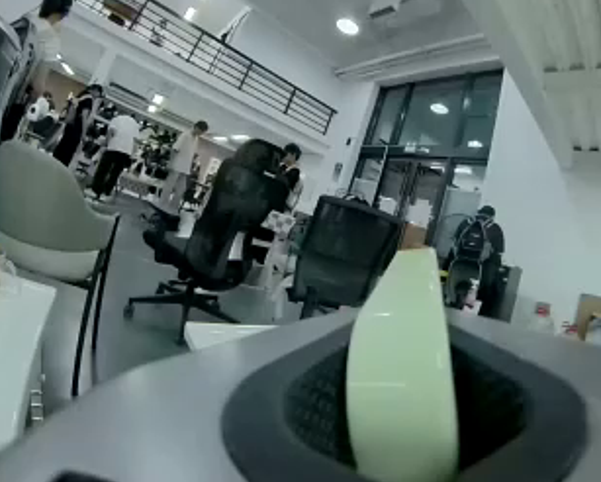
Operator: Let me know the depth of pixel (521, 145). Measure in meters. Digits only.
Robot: 3.38
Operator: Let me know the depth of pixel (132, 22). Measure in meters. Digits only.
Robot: 4.55
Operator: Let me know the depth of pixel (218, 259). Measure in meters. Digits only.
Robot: 1.65
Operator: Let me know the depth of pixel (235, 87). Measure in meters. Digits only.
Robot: 5.79
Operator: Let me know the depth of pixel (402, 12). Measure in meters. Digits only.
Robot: 4.40
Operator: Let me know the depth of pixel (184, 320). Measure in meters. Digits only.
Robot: 1.71
